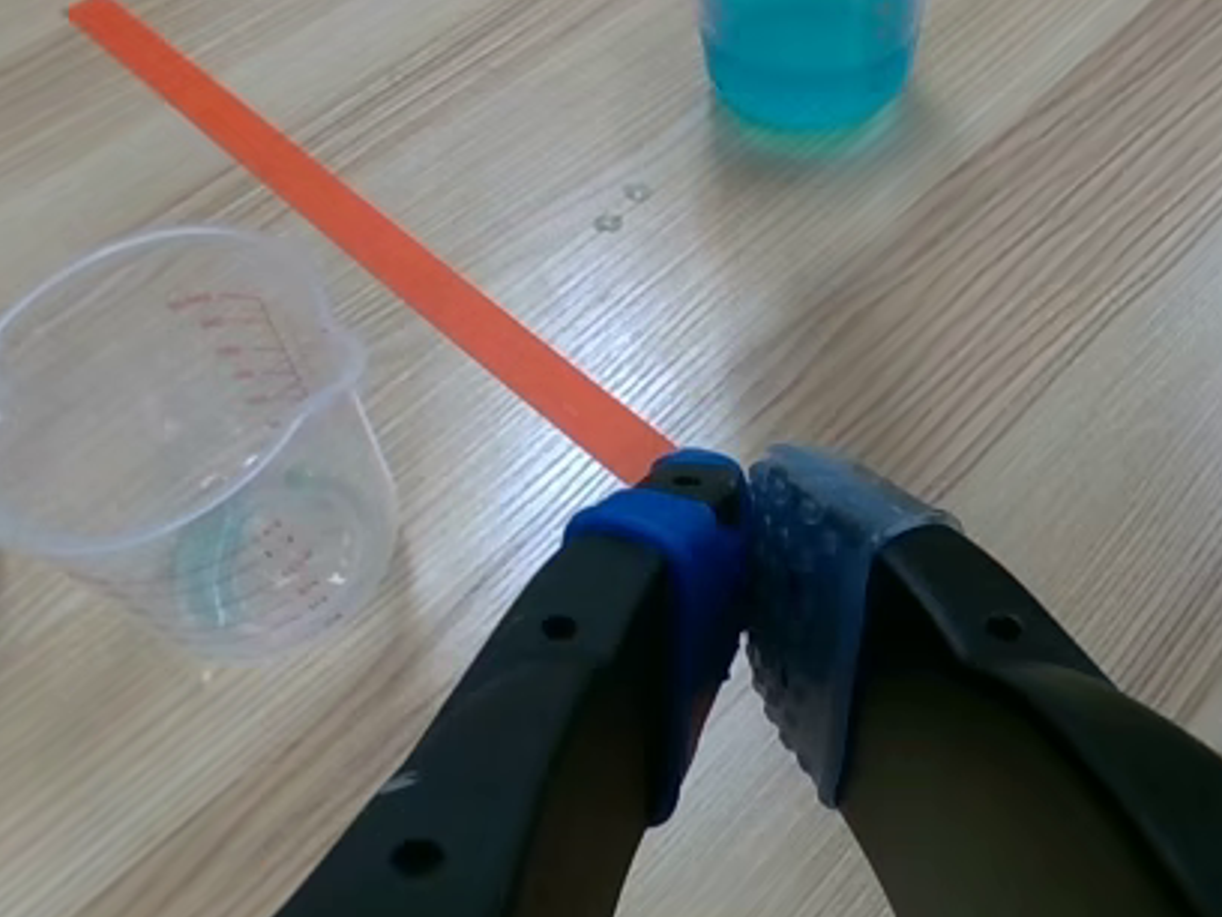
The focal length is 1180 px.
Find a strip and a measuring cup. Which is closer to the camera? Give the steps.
Strip: at (447, 301), depth ≈ 39.5 cm
Measuring cup: at (154, 430), depth ≈ 33.3 cm
Comparison: 33.3 < 39.5
Closer: measuring cup
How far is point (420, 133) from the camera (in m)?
0.44
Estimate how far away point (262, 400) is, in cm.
33.9
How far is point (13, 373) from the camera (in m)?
0.29
